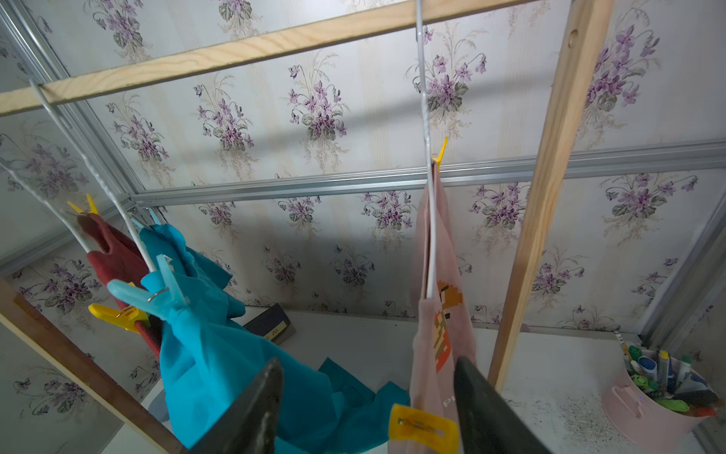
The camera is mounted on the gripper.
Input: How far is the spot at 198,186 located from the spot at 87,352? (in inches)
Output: 16.8
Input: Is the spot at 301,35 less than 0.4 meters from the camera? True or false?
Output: True
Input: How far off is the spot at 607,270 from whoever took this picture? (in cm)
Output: 52.5
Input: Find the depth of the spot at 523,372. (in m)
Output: 0.533
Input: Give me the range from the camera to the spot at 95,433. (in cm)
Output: 58.8
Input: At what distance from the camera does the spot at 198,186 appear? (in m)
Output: 0.601
